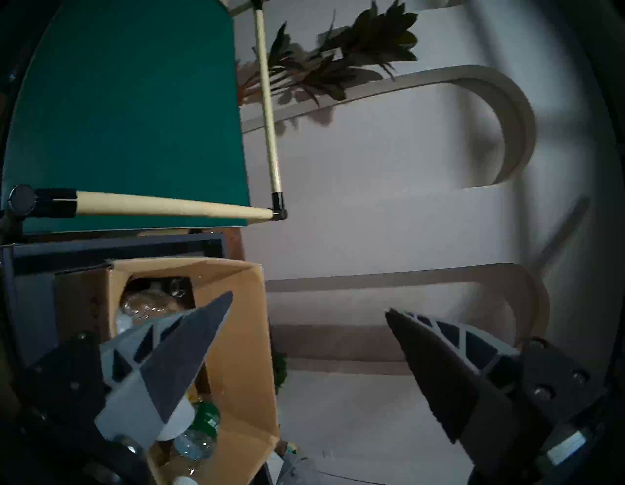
Ranking the spot at pixel (x=348, y=293) and the box @ (x=236, y=338) by distance from the camera, which comes out farther?
[1] the box @ (x=236, y=338)
[2] the spot at pixel (x=348, y=293)
[2]
The spot at pixel (x=411, y=218) is it farther from camera than the spot at pixel (x=348, y=135)?
[1] No
[2] Yes
[1]
Which of the spot at pixel (x=201, y=155) or the spot at pixel (x=490, y=242) is the shorter distance from the camera?
[1] the spot at pixel (x=490, y=242)
[2] the spot at pixel (x=201, y=155)
[2]
Which one is closer up, the spot at pixel (x=515, y=311) or the spot at pixel (x=439, y=55)?
[1] the spot at pixel (x=515, y=311)
[2] the spot at pixel (x=439, y=55)
[2]
Determine the distance from the spot at pixel (x=439, y=55) to the box @ (x=236, y=338).
[1] 3.36 meters
[2] 0.73 meters
[3] 2.02 meters
[4] 1.22 meters
[3]
Please estimate how far the spot at pixel (x=411, y=218) lies from the spot at pixel (x=348, y=135).
[1] 1.22 meters
[2] 0.83 meters
[2]
Any idea how far the spot at pixel (x=348, y=293) is from the spot at pixel (x=490, y=242)?
[1] 1.14 meters
[2] 1.79 meters
[1]
